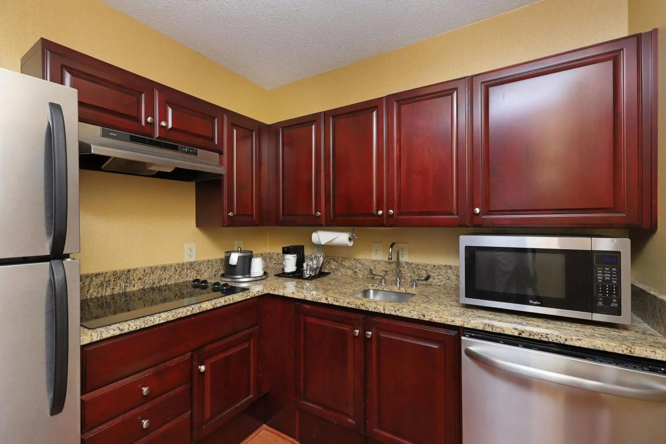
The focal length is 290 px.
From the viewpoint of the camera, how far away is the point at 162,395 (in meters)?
1.37

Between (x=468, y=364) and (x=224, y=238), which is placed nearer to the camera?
(x=468, y=364)

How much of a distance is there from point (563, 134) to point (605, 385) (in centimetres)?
100

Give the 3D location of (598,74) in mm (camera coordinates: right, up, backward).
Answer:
(1125, 624, -1246)

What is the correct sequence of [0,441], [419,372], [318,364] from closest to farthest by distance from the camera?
[0,441] < [419,372] < [318,364]

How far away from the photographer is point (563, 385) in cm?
109

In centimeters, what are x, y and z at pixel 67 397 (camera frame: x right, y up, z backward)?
(-90, -59, -99)

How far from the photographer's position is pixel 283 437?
1.86 meters

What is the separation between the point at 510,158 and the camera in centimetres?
141

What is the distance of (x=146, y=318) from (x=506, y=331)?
154cm

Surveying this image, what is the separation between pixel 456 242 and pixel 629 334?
2.98 ft

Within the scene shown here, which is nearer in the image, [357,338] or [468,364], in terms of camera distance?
[468,364]

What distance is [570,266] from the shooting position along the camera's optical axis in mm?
1224

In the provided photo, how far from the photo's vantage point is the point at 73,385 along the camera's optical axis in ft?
3.31

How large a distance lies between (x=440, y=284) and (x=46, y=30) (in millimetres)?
2585

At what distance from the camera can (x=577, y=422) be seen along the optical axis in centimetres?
107

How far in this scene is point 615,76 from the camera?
1.22 meters

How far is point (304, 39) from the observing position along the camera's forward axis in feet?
6.53

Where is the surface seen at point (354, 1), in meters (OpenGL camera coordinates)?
(0.12, 1.23, -1.65)

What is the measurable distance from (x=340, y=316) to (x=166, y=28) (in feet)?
6.85

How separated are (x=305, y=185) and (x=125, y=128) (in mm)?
1067

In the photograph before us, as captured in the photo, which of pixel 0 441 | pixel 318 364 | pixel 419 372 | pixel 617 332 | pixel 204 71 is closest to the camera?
pixel 0 441

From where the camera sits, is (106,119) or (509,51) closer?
(106,119)
